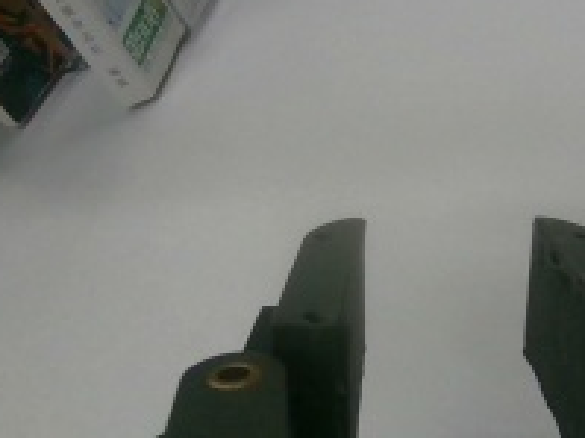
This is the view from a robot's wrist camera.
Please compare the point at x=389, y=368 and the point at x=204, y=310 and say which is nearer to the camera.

the point at x=389, y=368

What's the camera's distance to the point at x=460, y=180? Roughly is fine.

7 inches

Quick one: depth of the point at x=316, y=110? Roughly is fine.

10 inches

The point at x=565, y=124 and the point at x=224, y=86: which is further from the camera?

the point at x=224, y=86

